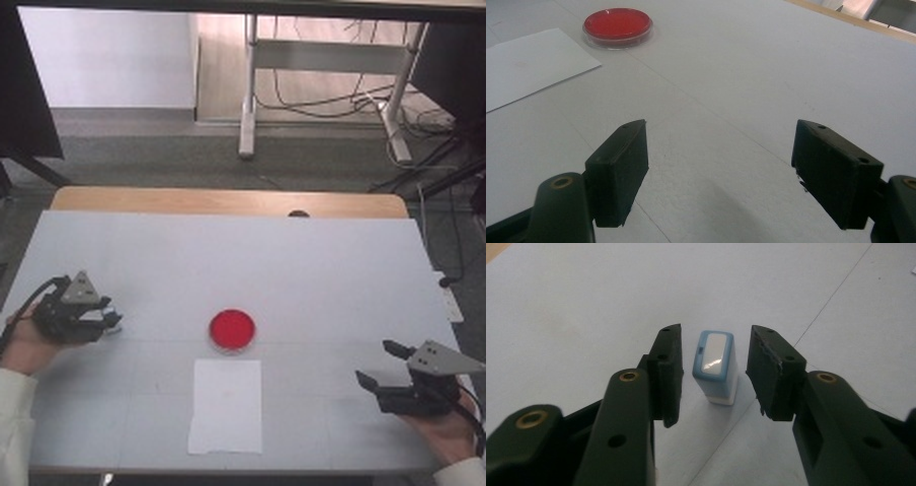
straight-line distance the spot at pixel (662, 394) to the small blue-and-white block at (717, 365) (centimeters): 2.4
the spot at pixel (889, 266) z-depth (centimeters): 15.3
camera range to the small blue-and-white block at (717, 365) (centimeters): 8.8
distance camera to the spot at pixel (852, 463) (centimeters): 4.8
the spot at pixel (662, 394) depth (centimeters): 8.4
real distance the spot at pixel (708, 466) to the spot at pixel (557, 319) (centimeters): 17.2
